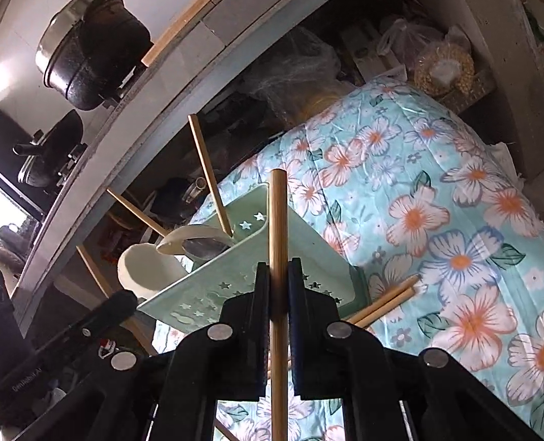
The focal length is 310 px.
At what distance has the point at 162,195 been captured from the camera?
1.217m

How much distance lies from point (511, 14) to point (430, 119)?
36.0cm

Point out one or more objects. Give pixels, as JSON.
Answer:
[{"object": "basket", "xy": [249, 266]}]

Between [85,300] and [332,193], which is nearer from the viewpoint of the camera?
[332,193]

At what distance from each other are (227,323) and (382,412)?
0.049 m

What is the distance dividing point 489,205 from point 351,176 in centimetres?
18.0

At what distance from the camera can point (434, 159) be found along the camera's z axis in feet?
0.992

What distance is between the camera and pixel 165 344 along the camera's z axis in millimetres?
466

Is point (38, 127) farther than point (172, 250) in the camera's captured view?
Yes

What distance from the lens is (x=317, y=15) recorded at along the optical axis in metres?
0.788

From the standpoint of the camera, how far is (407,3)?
24.39 inches

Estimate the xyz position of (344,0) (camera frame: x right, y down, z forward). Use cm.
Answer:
(21.4, -64.4, 73.4)

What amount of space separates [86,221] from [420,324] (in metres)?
0.732

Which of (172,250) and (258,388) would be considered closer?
(258,388)

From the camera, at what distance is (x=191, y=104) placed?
50.5 cm

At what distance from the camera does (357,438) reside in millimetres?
48

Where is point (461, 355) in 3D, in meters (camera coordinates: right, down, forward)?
(0.140, 0.105, 0.186)

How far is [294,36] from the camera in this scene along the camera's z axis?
549 millimetres
